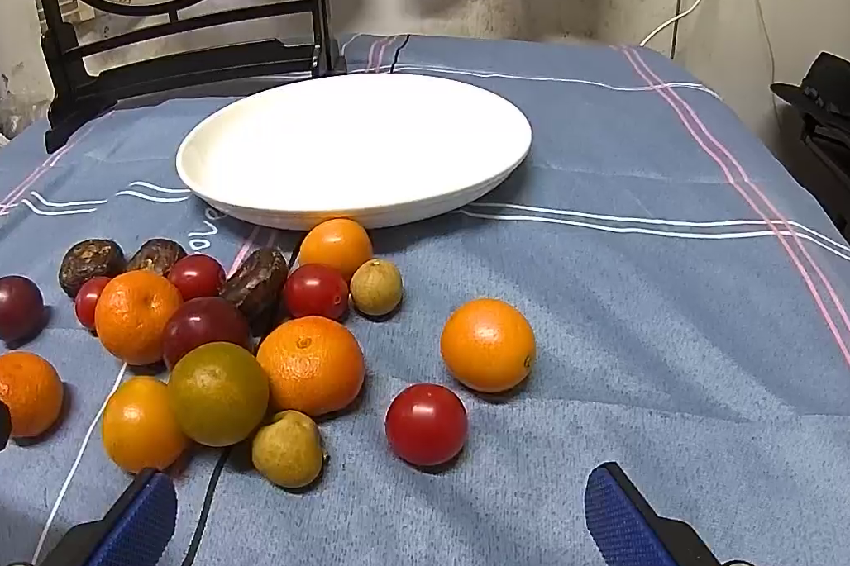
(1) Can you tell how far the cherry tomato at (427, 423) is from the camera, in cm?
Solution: 17.3
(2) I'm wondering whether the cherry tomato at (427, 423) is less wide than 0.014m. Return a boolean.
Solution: False
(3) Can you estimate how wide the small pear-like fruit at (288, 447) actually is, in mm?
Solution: 27
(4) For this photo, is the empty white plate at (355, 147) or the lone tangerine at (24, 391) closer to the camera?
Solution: lone tangerine
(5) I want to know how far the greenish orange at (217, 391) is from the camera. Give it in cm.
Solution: 16.4
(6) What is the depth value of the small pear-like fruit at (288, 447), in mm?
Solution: 173
